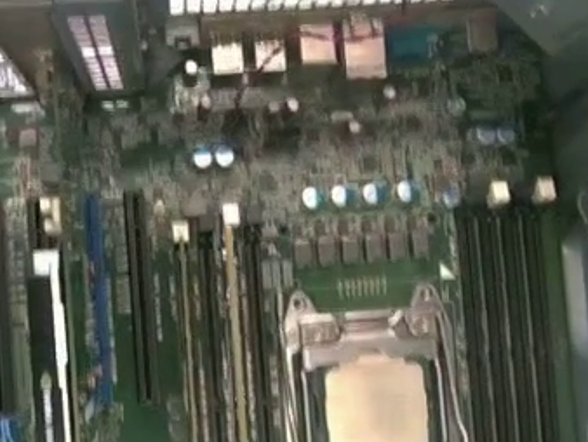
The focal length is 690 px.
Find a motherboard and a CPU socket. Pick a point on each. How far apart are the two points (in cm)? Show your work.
Motherboard: pixel (394, 338), depth ≈ 29.5 cm
CPU socket: pixel (378, 439), depth ≈ 29.1 cm
Difference across the image ≈ 4.3 cm
Depth difference = 29.5 − 29.1 = 0.4 cm
Distance = √(difference across the image² + depth difference²) = √(4.3² + 0.4²) = 4.3 cm
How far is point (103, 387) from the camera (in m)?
0.285
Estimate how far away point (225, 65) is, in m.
0.287
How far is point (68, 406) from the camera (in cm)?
22.4
